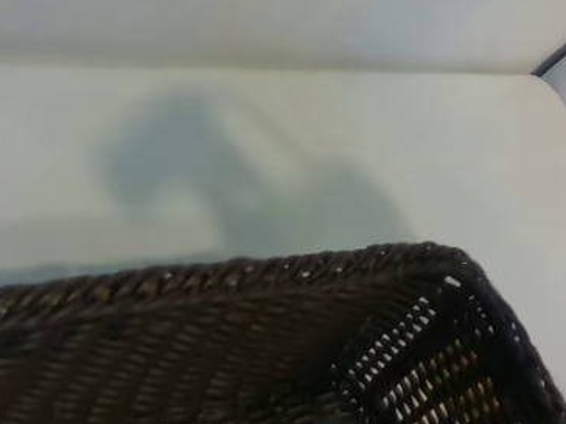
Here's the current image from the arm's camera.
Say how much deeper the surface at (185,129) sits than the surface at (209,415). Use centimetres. about 10.0cm
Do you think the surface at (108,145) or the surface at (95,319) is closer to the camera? the surface at (95,319)
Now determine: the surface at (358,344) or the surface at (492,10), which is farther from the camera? the surface at (492,10)
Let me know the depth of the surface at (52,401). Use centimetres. about 28.3cm
